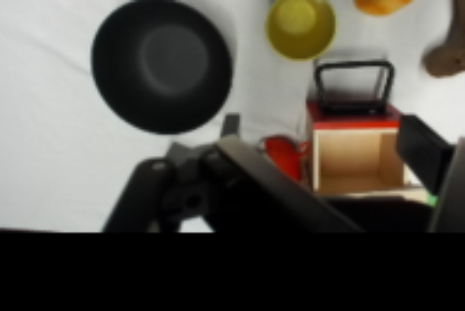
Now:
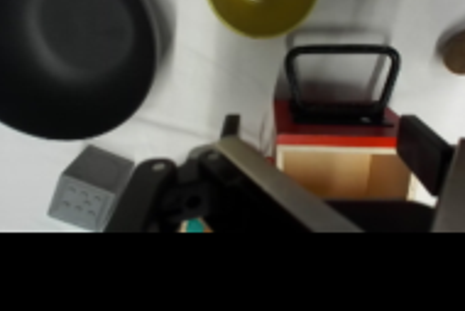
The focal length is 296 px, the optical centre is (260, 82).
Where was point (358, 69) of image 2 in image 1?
[366, 78]
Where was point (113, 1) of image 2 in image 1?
[196, 40]
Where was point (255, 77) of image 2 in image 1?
[292, 87]
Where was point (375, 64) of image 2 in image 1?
[378, 74]
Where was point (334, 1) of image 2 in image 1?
[345, 31]
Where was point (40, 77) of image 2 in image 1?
[145, 93]
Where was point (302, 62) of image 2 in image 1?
[326, 75]
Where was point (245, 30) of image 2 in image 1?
[290, 56]
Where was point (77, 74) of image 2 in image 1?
[168, 91]
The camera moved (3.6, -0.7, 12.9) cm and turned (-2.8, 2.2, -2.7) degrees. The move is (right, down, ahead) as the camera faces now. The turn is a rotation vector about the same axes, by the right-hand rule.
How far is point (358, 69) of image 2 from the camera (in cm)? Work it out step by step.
In image 1: (366, 78)
Lens distortion: small
Without the rotation = (366, 78) rotated by (2.8, -2.2, 2.7) degrees = (354, 68)
Parallax in x = 354 - 358 = -4 px, too small to triangulate
Estimated depth: about 30.8 cm
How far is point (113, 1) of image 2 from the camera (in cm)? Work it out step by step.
In image 1: (196, 40)
Lens distortion: small
Without the rotation = (196, 40) rotated by (2.8, -2.2, 2.7) degrees = (186, 21)
Parallax in x = 186 - 113 = 73 px
Pixels from centre = 186 - 260 = -74 px
Depth = (focal length * move right - pixels from centre * move ahead) / parallax = (296 * 3.6 - (-74) * 12.9) / 73 = (1065.6 - (-954.6)) / 73 = 2020.2 / 73 = 27.7 cm
